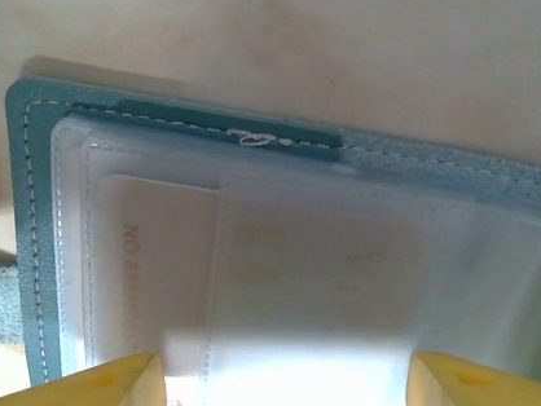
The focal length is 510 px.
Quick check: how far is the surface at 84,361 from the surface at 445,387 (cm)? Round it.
8 cm
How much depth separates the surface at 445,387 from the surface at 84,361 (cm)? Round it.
4 cm
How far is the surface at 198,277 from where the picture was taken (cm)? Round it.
10 cm
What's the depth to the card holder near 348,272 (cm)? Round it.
9 cm
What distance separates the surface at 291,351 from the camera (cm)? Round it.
10 cm
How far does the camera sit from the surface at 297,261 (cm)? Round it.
9 cm
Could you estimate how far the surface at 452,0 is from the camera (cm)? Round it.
7 cm
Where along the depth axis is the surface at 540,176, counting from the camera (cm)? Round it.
8 cm
